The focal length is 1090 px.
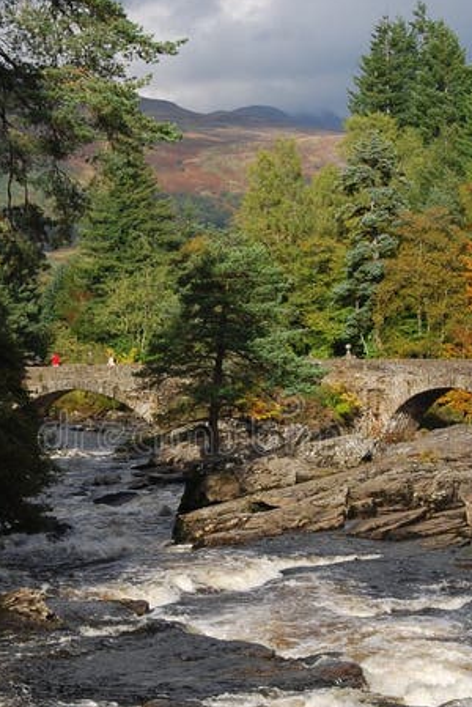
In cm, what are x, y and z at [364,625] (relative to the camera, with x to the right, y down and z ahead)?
(288, 613, 2414)

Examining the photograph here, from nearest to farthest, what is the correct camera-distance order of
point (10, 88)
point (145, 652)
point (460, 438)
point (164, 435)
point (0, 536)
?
point (145, 652) → point (10, 88) → point (0, 536) → point (460, 438) → point (164, 435)

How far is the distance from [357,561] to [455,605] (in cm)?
646

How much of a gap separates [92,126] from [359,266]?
4939 cm

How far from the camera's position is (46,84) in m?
29.0

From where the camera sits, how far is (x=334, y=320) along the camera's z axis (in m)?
79.1

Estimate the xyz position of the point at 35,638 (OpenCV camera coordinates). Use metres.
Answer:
(-4.37, 6.20, 23.23)

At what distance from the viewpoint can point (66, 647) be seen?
2246 cm

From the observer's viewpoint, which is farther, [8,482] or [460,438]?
[460,438]

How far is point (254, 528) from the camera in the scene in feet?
121

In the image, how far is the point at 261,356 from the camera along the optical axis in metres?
44.6

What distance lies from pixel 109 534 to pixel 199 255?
1284 cm

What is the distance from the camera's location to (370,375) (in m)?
62.1

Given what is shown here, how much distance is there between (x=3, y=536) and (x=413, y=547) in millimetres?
13829

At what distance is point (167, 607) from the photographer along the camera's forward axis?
26735mm

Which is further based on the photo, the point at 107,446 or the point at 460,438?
the point at 107,446

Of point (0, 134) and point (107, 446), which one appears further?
point (107, 446)

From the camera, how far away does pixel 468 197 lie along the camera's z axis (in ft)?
265

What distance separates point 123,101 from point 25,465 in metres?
10.7

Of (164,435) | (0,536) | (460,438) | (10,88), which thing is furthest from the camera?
(164,435)

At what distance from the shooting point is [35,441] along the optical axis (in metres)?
32.6

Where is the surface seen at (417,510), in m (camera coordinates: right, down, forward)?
(6.29, 5.46, 37.45)

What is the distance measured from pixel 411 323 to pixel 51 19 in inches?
1999
